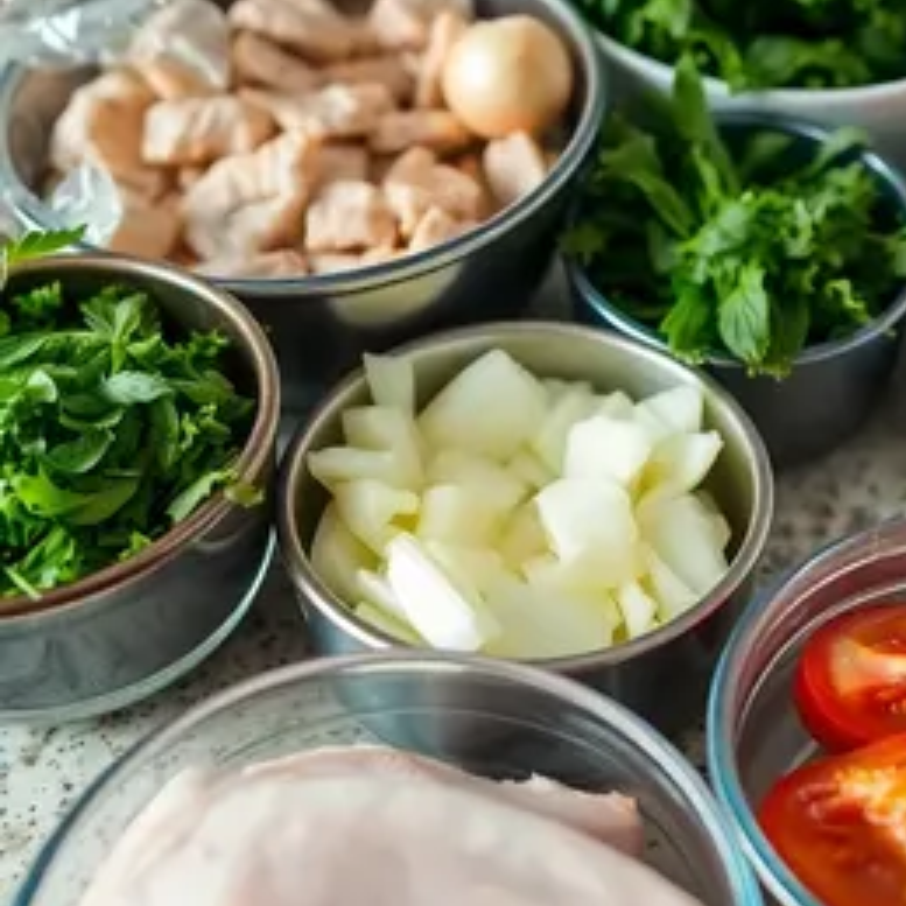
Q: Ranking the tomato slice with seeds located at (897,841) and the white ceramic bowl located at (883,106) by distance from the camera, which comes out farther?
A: The white ceramic bowl.
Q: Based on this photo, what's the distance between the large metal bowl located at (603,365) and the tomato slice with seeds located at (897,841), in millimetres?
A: 199mm.
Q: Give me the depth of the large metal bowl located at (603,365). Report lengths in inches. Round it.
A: 33in.
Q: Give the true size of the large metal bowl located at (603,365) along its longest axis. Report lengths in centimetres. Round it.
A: 14cm.
